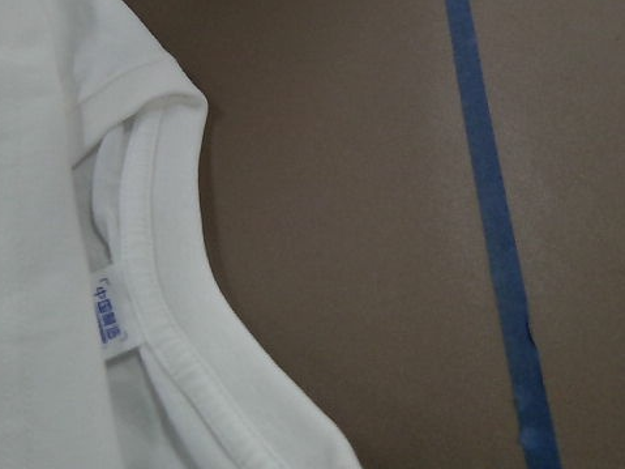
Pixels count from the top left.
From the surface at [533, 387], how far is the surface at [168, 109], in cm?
Straight line: 16.5cm.
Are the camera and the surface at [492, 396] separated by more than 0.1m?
yes
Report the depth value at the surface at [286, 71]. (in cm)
The depth is 24.6cm.
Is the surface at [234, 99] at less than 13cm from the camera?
no
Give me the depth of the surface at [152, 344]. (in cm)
It's about 19.3cm away.
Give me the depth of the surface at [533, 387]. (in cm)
Close to 19.0cm.
